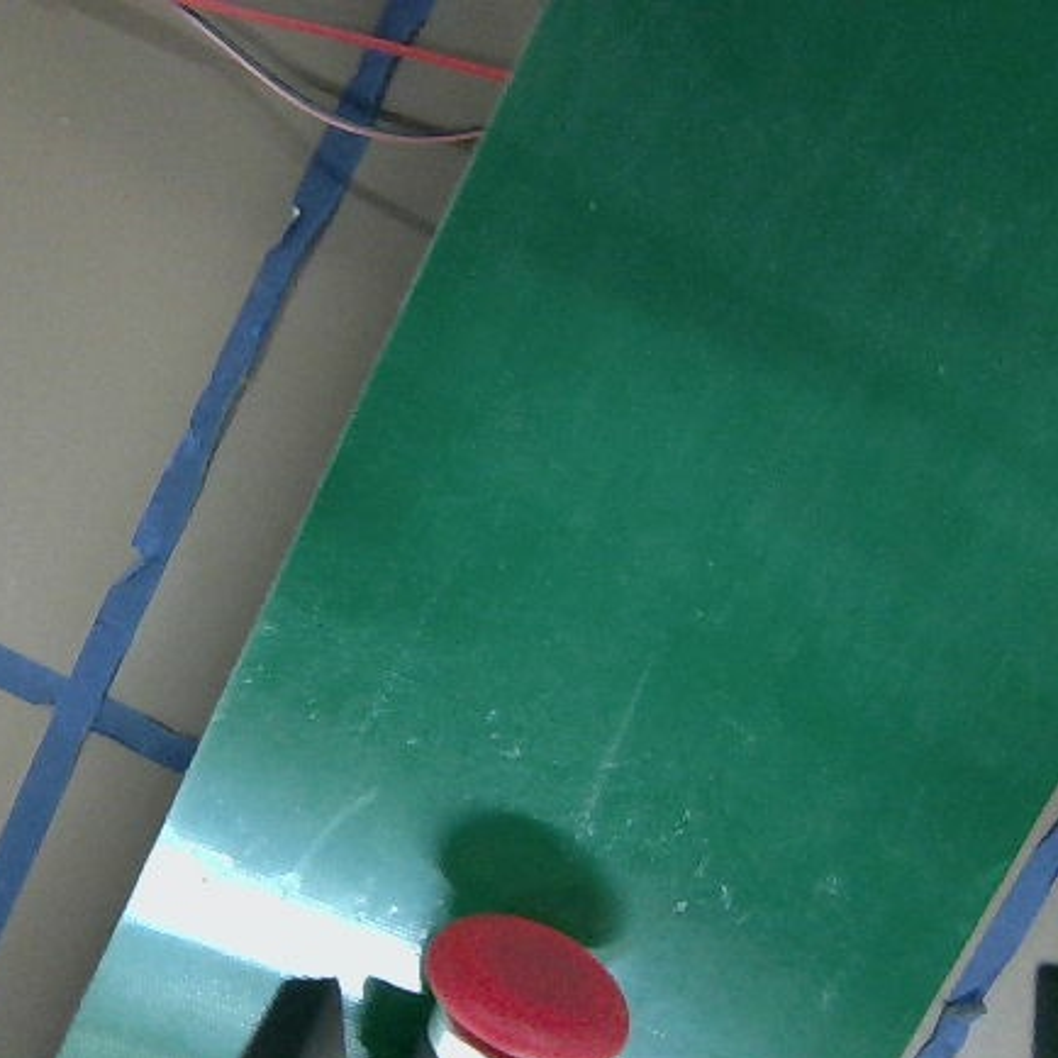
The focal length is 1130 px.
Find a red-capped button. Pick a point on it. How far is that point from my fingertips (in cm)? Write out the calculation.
Where the fingertips would meet: pixel (680, 993), depth ≈ 16.0 cm
Red-capped button: pixel (520, 986), depth ≈ 20.8 cm
Forward = object depth − fingertip depth = 20.8 − 16.0 = 4.8 cm
Right of the fingertips ≈ -2.6 cm
Down from the fingertips ≈ 1.6 cm
Total distance = √(forward² + right² + down²) = √(4.8² + (-2.6)² + 1.6²) = 5.7 cm
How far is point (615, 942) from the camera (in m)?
0.22
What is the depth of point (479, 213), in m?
0.20
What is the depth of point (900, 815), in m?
0.21
